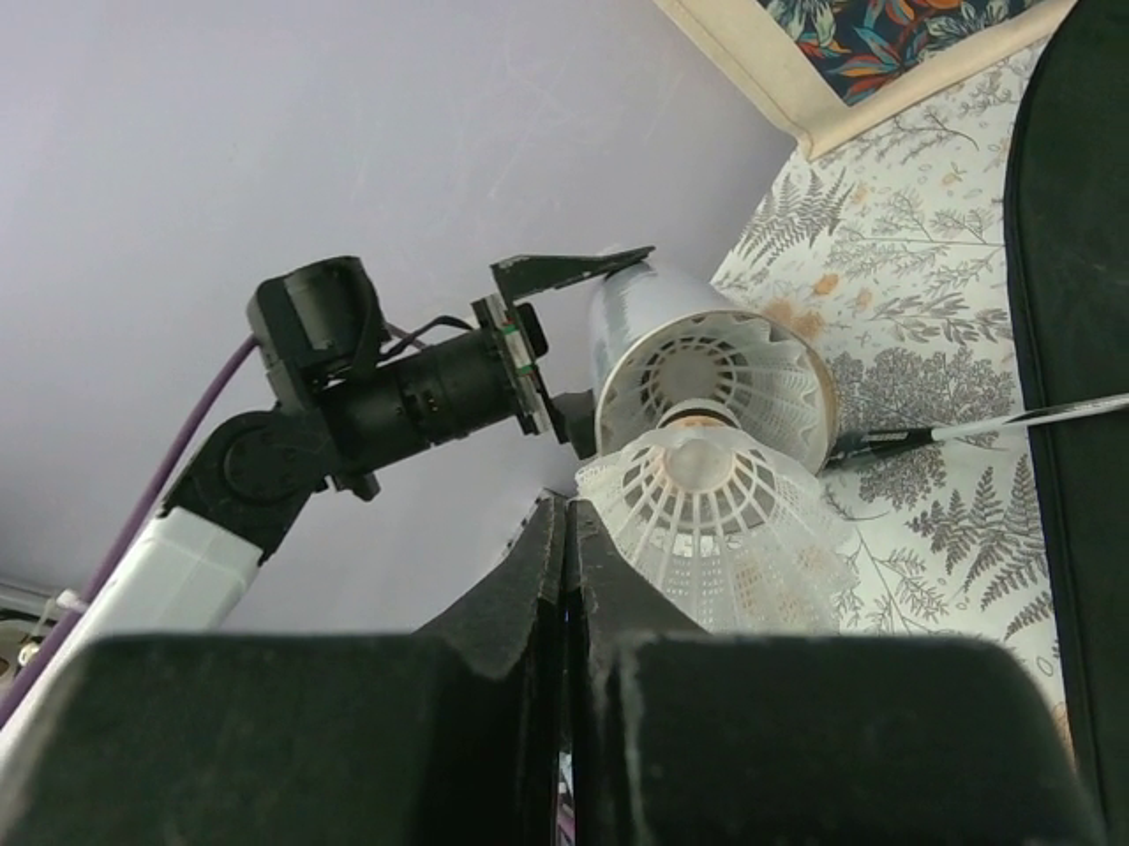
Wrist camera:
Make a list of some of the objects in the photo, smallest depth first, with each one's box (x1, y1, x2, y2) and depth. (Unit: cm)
floral fabric placemat: [713, 46, 1065, 726], 49.7 cm
floral fabric placemat: [656, 0, 1074, 159], 55.0 cm

